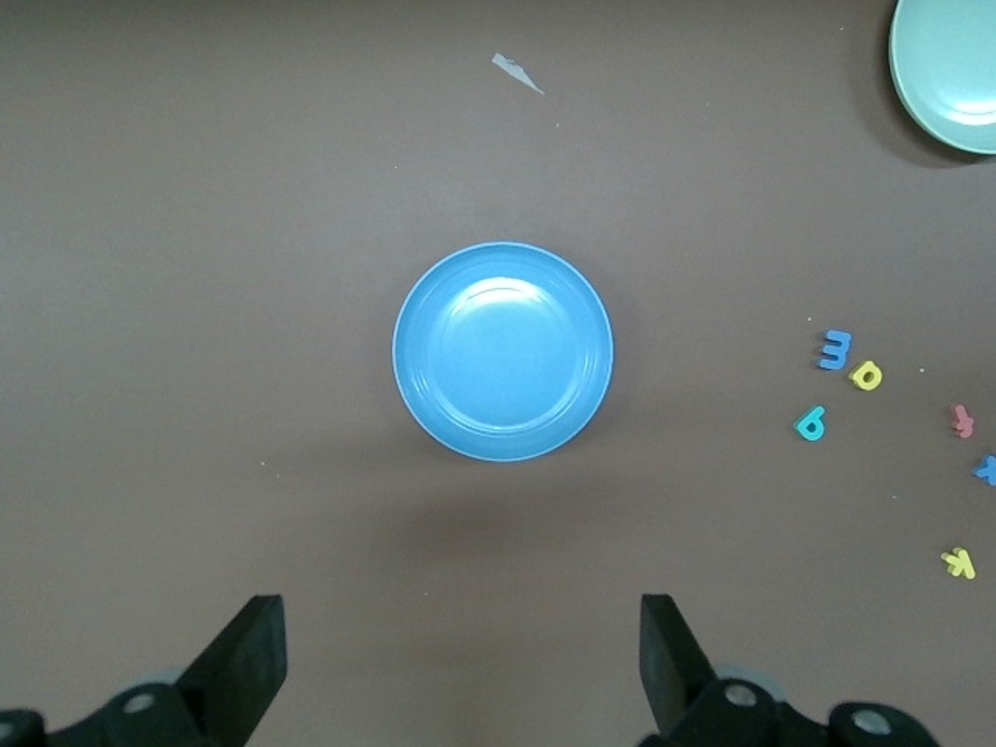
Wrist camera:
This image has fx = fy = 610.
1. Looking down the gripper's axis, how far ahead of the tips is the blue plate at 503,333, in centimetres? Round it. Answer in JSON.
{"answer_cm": 40}
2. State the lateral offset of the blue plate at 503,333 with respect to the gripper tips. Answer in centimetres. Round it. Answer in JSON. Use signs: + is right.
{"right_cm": 1}
